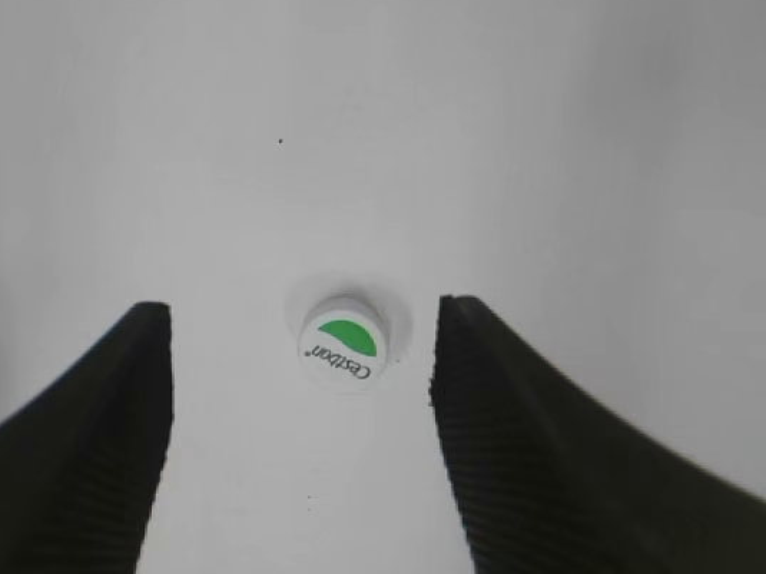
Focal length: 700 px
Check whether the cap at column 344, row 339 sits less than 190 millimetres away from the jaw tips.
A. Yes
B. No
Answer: A
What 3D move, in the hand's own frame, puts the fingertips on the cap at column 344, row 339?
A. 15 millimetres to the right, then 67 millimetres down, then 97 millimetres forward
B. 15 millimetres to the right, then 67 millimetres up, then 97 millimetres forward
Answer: A
